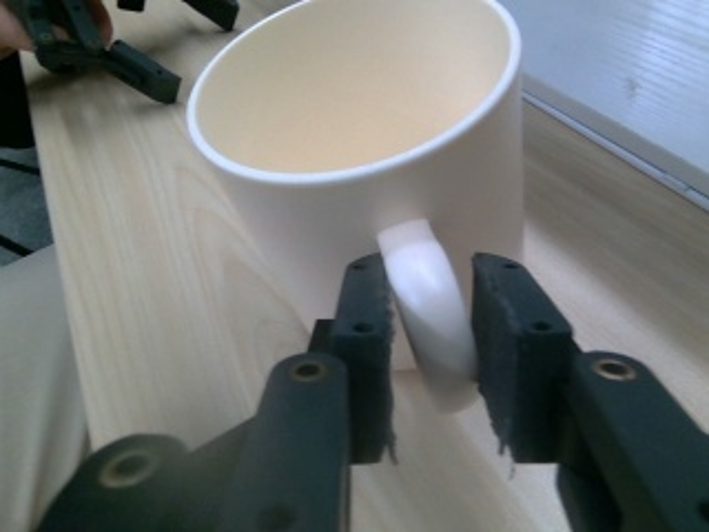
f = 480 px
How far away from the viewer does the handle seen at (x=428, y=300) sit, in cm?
Maybe 8.6 centimetres.

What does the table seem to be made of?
Light-coloured wood.

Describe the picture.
A black gripper has its jaws around the handle of a white mug on a light wooden table, with part of another black gripper near a hand in the top left corner.

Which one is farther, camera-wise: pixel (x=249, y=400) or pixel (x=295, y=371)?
The farther one is pixel (x=249, y=400).

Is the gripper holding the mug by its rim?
No, by its handle.

